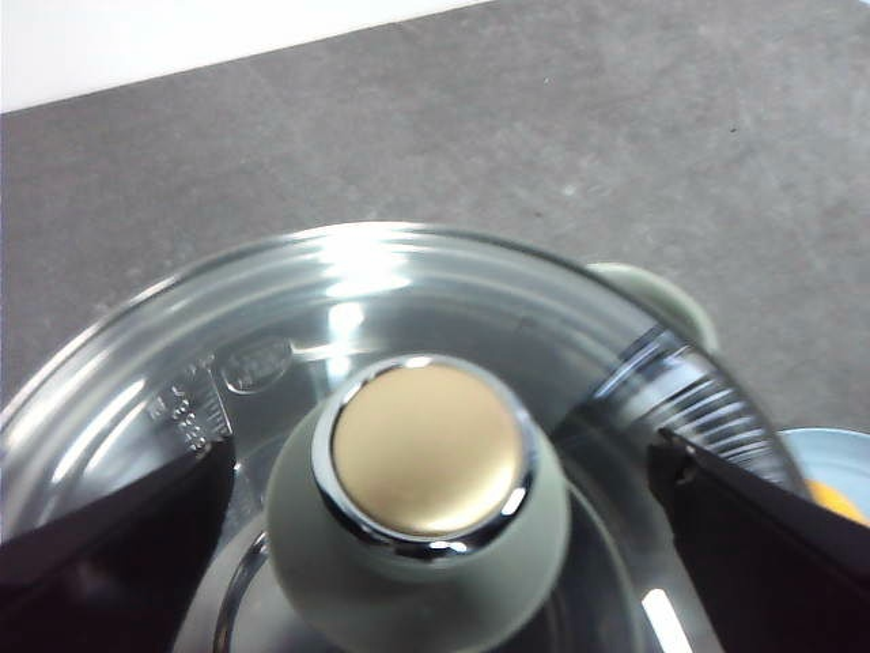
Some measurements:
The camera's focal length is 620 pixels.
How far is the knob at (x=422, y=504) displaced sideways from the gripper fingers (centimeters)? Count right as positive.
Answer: -0.4
